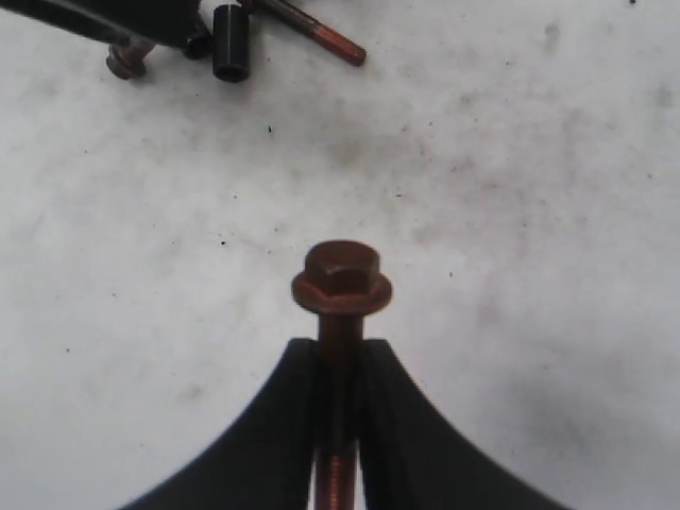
measured depth of the surface at (x=333, y=238) = 25.0 centimetres.
closer to viewer the surface at (x=18, y=374) vs the bolt located at (x=342, y=278) = The bolt located at (x=342, y=278).
larger camera distance the surface at (x=238, y=388) or the surface at (x=325, y=473) = The surface at (x=238, y=388).
distance from camera to the surface at (x=476, y=278) = 23.9 centimetres.
the surface at (x=44, y=140) distance to camera = 27.7 centimetres.
range the bolt located at (x=342, y=278) to the surface at (x=476, y=278) = 15.3 centimetres.
range to the surface at (x=219, y=79) = 27.1 centimetres.
